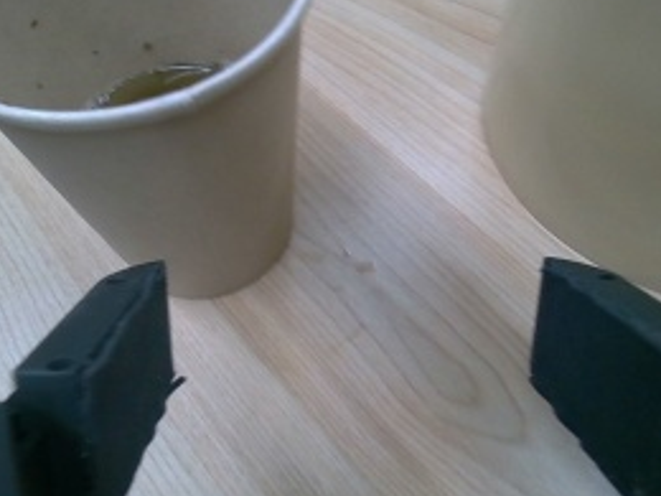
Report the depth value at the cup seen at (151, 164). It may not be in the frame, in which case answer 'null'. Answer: 9.6cm
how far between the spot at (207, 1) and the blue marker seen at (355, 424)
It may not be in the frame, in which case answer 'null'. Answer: null
